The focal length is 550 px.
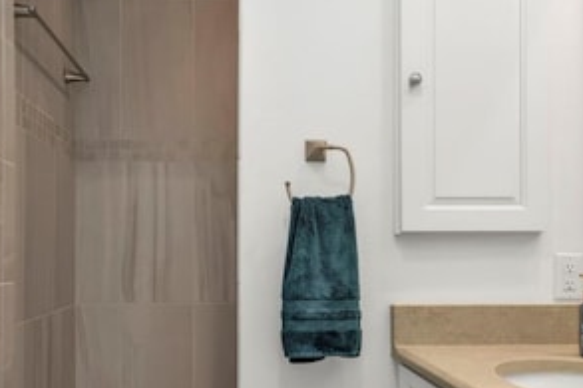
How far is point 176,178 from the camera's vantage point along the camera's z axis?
7.53 ft

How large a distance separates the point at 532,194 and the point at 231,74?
4.42 feet

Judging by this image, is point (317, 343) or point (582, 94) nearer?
point (317, 343)

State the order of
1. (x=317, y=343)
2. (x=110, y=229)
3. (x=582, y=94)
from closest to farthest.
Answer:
(x=317, y=343) < (x=582, y=94) < (x=110, y=229)

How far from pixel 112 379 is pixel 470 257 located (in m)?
1.53

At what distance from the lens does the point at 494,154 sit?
150 centimetres

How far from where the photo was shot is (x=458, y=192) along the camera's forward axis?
4.81 ft

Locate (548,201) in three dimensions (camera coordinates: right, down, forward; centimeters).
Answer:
(67, 3, 150)

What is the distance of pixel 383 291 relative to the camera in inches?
57.3

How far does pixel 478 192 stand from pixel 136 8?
5.31 ft

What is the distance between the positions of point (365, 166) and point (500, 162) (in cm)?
35

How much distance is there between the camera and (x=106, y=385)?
2189mm

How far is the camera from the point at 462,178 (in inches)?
58.0

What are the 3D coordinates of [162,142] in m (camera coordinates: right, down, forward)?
(-0.55, -0.21, 2.30)

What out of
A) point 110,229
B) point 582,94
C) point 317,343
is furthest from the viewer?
point 110,229

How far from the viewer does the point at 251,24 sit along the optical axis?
148 centimetres

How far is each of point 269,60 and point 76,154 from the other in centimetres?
116

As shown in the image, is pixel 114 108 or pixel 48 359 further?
pixel 114 108

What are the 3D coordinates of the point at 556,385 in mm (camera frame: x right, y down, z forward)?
(577, 424, 1210)

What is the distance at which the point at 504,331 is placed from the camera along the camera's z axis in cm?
146

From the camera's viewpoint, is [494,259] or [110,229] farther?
[110,229]

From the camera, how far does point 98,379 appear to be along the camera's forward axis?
2186 mm

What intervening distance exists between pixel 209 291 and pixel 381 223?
1051 millimetres
